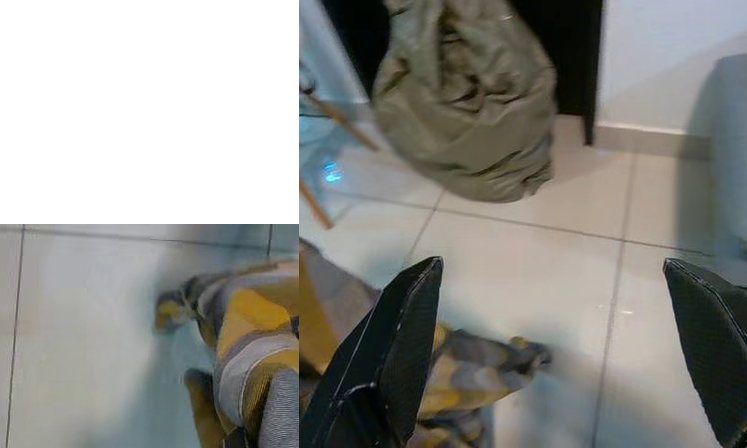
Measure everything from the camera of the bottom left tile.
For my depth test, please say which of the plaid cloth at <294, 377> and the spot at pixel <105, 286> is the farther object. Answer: Out of the plaid cloth at <294, 377> and the spot at pixel <105, 286>, the one further from the camera is the spot at pixel <105, 286>.
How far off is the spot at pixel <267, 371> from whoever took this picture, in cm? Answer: Relative to the camera, the spot at pixel <267, 371> sits at a depth of 9.7 cm.
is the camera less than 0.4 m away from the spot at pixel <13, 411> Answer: no
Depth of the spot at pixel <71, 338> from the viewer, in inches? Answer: The range from the camera to the spot at pixel <71, 338> is 38.6 in.
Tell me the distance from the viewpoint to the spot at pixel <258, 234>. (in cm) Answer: The depth of the spot at pixel <258, 234> is 89.5 cm.
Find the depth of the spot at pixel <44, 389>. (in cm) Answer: The distance between the lens and the spot at pixel <44, 389> is 99.5 cm.
